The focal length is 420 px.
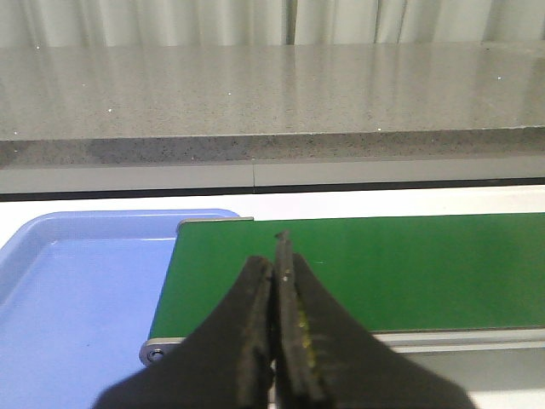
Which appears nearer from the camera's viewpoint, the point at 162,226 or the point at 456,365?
the point at 456,365

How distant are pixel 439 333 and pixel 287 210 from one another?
0.973 feet

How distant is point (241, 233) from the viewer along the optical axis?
41.7 cm

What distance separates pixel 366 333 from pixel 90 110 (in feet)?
2.201

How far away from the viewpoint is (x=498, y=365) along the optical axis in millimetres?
361

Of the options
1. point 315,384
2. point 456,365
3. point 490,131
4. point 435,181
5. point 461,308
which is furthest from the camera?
point 435,181

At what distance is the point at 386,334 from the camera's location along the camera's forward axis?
1.006 ft

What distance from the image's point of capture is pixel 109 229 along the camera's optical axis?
50.9 centimetres

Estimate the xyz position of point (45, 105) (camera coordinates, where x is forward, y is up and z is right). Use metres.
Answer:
(0.680, 0.130, -0.367)

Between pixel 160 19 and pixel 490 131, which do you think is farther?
pixel 160 19

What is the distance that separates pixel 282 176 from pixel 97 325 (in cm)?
31.1

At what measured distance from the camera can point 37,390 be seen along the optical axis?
1.108ft

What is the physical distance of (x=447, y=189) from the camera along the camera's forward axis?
61.9 centimetres

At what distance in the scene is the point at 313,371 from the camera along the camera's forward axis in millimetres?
66

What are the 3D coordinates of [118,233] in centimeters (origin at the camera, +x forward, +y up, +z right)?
(51.1, -5.9, -18.8)

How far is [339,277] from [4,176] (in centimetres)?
49.0

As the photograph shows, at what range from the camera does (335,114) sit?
646 mm

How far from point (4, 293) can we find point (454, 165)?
22.87 inches

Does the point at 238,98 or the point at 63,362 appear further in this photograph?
the point at 238,98

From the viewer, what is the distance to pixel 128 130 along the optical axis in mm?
582

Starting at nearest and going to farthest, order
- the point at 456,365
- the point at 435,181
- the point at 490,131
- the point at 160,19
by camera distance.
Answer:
the point at 456,365, the point at 490,131, the point at 435,181, the point at 160,19

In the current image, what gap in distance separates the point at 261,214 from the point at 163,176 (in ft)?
0.497

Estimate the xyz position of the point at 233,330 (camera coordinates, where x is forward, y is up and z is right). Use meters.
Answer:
(0.077, -0.027, -0.007)
